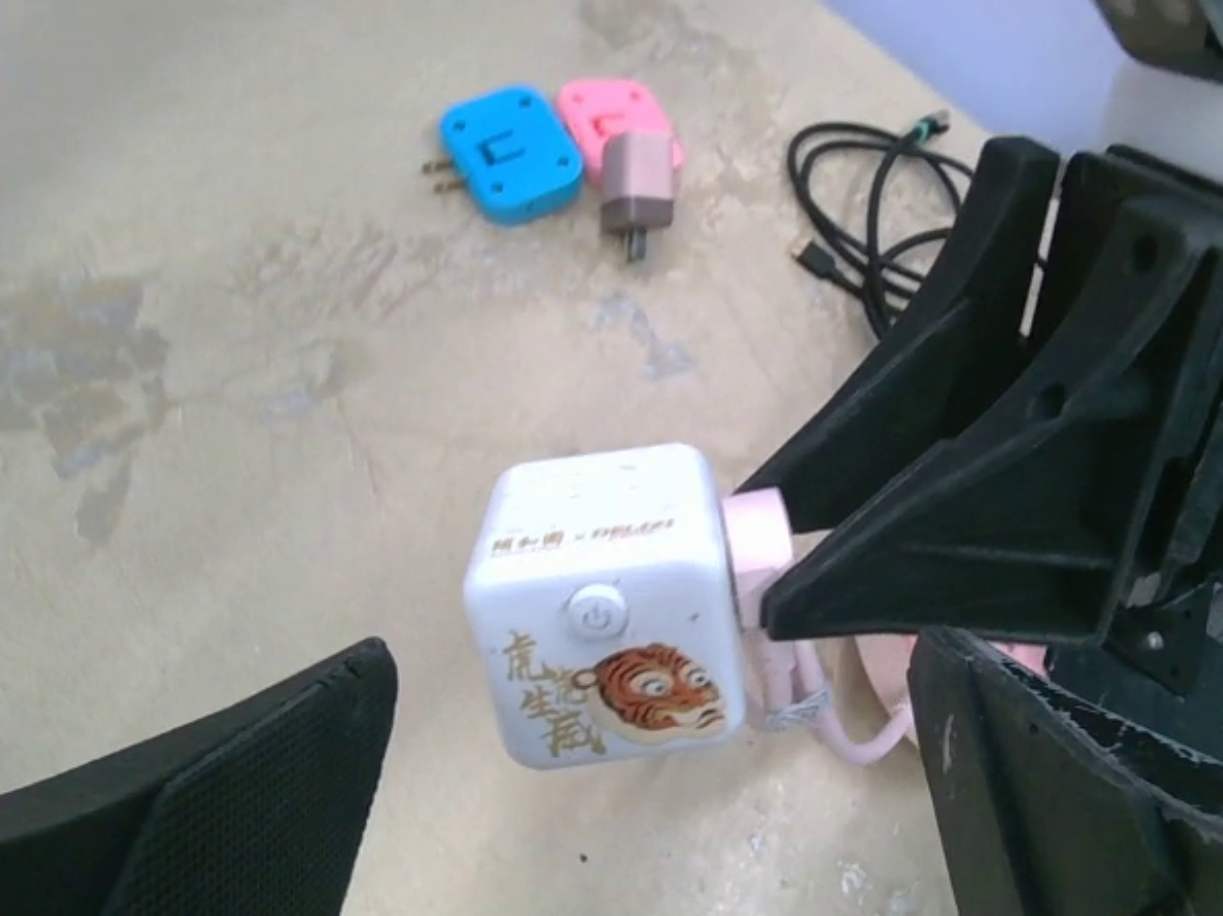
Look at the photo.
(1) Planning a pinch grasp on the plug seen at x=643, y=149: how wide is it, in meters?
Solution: 0.034 m.
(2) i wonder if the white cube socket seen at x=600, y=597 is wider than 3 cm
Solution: Yes.
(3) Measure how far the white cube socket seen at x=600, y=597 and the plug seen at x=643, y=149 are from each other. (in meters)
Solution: 0.310 m.
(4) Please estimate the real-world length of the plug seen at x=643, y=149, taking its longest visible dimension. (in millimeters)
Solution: 62 mm.
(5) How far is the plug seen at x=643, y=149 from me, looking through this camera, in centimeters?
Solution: 42.5 cm.
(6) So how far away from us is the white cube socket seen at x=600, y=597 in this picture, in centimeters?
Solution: 17.9 cm.
